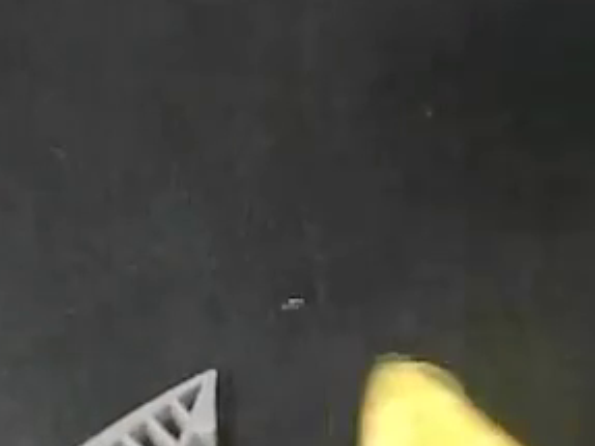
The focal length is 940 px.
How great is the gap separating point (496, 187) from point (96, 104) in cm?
7.1

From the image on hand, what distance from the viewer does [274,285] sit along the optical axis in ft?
0.56

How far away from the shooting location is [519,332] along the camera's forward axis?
172mm

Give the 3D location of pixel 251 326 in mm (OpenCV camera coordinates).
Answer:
(-8, 19, 173)

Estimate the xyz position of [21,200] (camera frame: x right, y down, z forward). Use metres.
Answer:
(-0.049, -0.004, 0.168)

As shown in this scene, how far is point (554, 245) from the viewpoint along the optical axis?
0.17 metres

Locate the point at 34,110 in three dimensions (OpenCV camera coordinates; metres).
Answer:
(-0.046, -0.020, 0.165)

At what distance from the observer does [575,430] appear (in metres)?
0.17

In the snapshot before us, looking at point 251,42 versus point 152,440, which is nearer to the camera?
point 152,440

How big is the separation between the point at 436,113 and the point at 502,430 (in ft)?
0.20

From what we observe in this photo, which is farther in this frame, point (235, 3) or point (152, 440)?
point (235, 3)

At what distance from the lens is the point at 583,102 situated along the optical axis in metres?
0.16

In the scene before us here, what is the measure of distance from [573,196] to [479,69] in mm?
28

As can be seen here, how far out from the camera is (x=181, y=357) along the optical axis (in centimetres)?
17.4

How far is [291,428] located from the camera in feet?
0.58

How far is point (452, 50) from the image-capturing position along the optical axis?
0.16 metres

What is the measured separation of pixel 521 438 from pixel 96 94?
10.0 centimetres

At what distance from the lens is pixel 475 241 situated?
168mm

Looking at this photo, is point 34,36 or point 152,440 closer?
point 152,440

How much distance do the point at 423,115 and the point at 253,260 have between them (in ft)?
0.13
